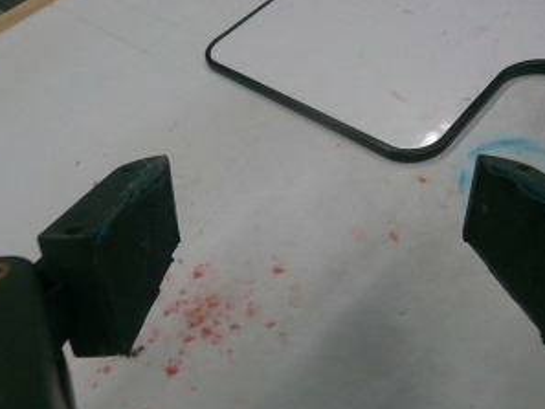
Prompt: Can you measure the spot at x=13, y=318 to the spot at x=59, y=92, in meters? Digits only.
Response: 0.244

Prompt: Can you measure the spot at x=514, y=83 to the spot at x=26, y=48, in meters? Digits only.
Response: 0.335

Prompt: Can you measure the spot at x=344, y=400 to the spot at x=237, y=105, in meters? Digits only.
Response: 0.152

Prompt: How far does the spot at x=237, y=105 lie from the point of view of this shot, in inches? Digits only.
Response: 8.4

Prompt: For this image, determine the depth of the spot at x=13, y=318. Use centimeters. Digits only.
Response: 6.1

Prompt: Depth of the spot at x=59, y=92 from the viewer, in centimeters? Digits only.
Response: 26.6

